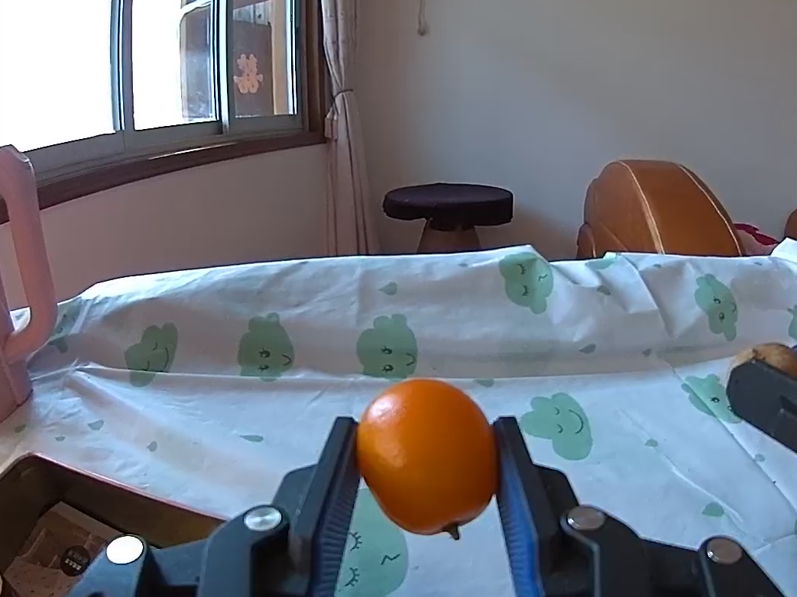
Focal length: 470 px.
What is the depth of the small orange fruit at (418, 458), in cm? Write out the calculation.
True size ≈ 3.2 cm
Endpoints: (357, 458), (496, 458)
Size in the image = 496 − 357 = 139 px
Depth = focal length × true size ÷ size in the image = 470 × 3.2 ÷ 139 = 10.8 cm
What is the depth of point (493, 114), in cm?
225.6
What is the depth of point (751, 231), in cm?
155.2
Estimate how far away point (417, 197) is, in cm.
204.9
